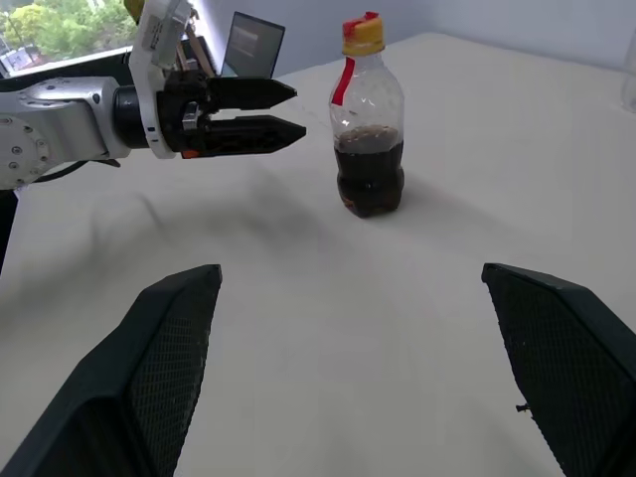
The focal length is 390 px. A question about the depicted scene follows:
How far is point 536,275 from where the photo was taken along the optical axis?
3.33 inches

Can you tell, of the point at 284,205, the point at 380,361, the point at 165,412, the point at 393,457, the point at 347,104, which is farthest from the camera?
the point at 284,205

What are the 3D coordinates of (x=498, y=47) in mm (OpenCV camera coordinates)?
(340, -347, 704)

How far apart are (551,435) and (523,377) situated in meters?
0.013

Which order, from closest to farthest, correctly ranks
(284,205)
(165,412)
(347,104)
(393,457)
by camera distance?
(165,412)
(393,457)
(347,104)
(284,205)

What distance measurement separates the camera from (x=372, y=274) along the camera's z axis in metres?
0.302

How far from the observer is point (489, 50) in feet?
2.242

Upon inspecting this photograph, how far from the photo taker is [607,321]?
6.7 cm

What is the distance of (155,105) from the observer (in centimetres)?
28.6

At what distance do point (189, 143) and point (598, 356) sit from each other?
28.9cm

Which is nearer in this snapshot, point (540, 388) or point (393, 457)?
point (540, 388)

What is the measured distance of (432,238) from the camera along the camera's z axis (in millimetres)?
323

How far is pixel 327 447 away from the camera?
0.676 ft

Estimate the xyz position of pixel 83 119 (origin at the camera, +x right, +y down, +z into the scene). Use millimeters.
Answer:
(-169, -88, 289)

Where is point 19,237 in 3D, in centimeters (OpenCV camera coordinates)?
(-32.3, -0.1, 42.9)

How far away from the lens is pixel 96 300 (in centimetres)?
32.8

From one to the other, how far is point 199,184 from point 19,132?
191 millimetres

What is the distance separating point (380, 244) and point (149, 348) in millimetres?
277

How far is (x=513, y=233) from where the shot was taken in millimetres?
315

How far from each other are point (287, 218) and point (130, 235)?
0.534ft

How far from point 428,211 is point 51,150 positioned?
0.310 m

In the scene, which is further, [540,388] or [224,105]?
[224,105]

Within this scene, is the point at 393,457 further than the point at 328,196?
No
